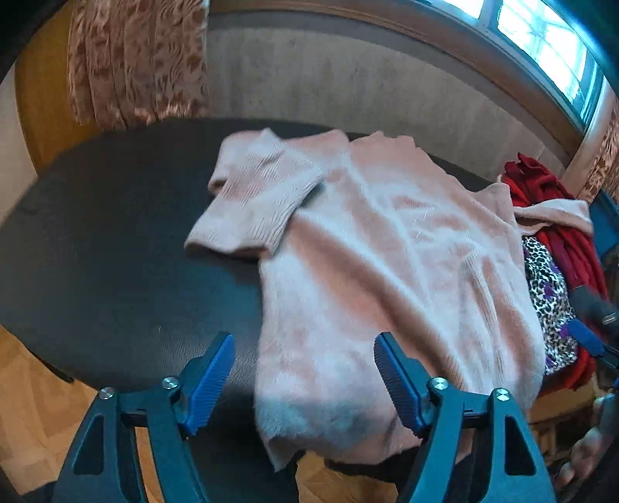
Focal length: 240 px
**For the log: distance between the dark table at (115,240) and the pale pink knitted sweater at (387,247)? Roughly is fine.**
33 cm

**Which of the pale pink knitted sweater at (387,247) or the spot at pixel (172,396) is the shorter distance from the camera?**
The spot at pixel (172,396)

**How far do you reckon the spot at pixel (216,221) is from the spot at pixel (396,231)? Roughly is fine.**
20 cm

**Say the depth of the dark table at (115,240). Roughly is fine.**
23 cm

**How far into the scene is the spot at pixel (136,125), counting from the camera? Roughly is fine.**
42 cm

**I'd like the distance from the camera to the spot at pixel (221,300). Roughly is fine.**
21 cm

